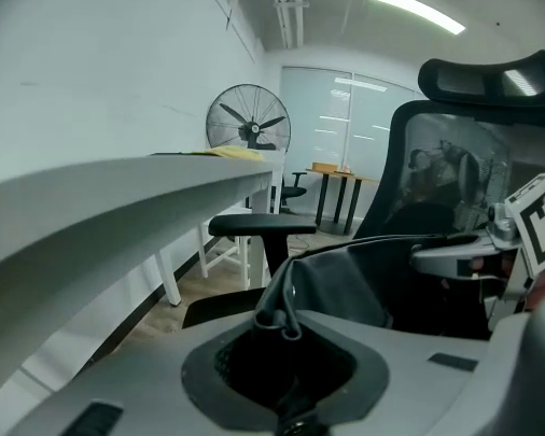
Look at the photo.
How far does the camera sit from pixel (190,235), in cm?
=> Roughly 119.0 centimeters.
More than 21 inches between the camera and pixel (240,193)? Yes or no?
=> no
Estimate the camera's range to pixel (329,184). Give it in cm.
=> 255.2 centimeters, roughly.
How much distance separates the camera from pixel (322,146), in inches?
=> That's 98.6 inches.
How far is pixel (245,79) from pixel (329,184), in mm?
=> It comes to 1923 millimeters.
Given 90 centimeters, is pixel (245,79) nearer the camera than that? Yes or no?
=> no
